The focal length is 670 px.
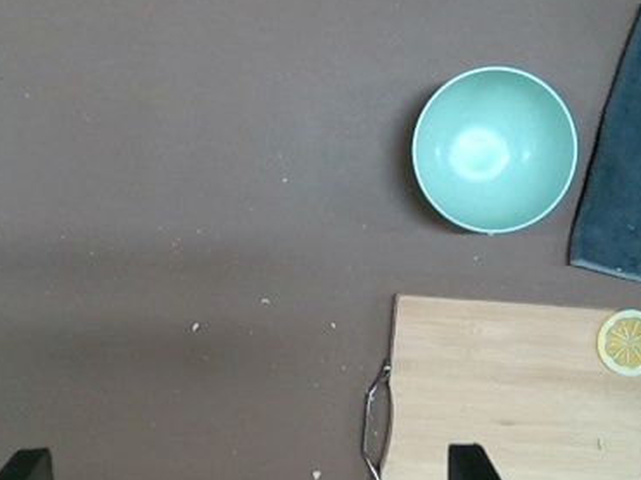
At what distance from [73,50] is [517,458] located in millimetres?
526

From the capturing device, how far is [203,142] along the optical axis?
576mm

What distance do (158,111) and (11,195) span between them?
0.149 m

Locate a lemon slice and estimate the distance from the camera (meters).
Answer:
[631,342], 0.590 meters

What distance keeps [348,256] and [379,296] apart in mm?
45

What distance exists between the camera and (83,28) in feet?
1.849

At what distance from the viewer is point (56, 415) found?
0.594 metres

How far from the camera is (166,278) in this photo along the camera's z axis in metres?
0.586

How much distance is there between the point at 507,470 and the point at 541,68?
35.3 cm

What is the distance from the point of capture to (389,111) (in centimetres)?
57.9

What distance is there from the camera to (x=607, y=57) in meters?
0.582

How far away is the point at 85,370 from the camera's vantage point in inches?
23.25

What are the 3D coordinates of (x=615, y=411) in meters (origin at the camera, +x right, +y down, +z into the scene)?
(0.258, 0.150, 0.597)

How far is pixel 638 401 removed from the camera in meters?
0.597

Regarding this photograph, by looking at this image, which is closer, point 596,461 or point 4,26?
point 4,26

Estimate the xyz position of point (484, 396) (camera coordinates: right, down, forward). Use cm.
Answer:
(14.2, 13.5, 59.1)
